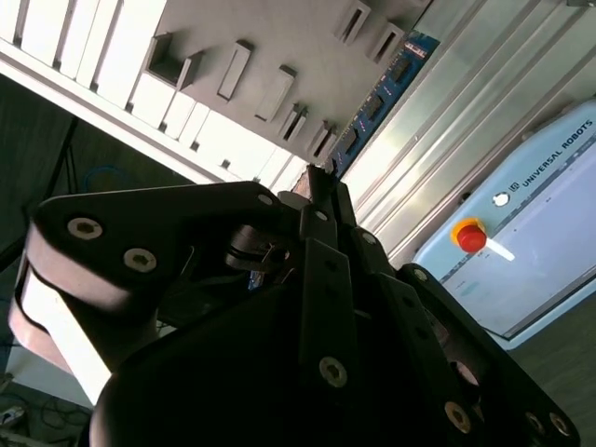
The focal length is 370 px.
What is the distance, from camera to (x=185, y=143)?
16.44 inches

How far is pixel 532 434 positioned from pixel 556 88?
1.296 ft

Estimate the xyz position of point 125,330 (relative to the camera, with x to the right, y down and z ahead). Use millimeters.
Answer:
(-34, 22, 73)

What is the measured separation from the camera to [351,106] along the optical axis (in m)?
0.379

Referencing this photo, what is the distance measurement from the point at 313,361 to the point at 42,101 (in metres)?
1.513

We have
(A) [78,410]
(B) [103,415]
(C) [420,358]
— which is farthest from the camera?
(A) [78,410]

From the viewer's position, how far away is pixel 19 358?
1.774m

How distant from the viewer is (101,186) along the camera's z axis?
1.373m

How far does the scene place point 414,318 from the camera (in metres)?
0.092

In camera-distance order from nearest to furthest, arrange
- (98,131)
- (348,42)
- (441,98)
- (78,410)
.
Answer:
(348,42)
(441,98)
(98,131)
(78,410)

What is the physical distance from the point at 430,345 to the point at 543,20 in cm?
38.2

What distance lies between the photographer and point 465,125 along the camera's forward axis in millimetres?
388

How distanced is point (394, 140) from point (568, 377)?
2244 millimetres

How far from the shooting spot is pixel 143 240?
0.079 m

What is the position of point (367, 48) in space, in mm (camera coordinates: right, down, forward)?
(67, -163, 349)

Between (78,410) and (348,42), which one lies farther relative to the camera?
(78,410)

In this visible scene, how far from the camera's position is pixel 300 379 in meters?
0.063

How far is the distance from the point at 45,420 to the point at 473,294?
2.733m

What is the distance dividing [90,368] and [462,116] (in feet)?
1.322

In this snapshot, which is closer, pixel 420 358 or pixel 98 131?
pixel 420 358

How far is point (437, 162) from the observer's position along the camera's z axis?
411 mm

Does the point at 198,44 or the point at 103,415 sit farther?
the point at 198,44

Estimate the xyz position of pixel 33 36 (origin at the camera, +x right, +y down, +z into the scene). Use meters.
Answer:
(-0.265, -0.185, 0.367)
